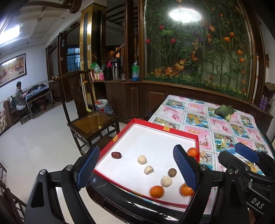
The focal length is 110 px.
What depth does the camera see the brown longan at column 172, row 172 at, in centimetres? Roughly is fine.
23 cm.
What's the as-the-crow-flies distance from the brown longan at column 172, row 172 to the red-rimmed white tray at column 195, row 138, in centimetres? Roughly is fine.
18 cm.
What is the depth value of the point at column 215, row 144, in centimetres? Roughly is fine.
32 cm.
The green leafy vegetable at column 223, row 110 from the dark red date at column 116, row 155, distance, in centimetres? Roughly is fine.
64 cm.
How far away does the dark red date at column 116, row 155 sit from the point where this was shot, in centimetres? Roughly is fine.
27 cm.
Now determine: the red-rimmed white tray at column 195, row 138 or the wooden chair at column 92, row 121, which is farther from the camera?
The wooden chair.
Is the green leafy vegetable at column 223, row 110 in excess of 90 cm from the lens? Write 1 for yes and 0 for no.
0
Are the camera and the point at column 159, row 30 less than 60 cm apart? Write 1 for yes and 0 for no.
0
